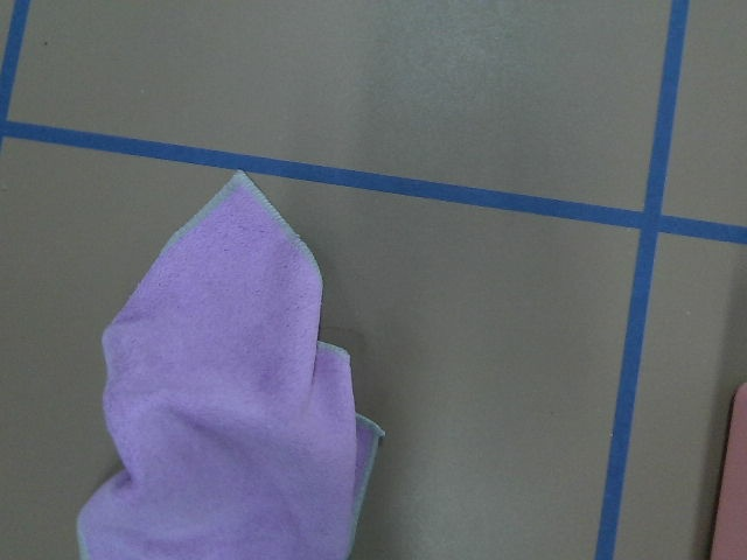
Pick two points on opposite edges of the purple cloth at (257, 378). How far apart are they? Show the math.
Real span ≈ 13.6 cm
Endpoints: (106, 358), (351, 391)
Span in pixels = √((351 − 106)² + (391 − 358)²) = 247 px
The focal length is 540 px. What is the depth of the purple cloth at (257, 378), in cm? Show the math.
Depth = focal length × real span ÷ span in pixels = 540 × 13.6 ÷ 247 = 29.7 cm
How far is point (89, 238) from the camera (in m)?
0.328
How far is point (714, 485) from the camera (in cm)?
30.4
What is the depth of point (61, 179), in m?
0.330
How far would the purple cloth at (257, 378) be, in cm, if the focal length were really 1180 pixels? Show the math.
Depth = focal length × real span ÷ span in pixels = 1180 × 13.6 ÷ 247 = 65.0 cm
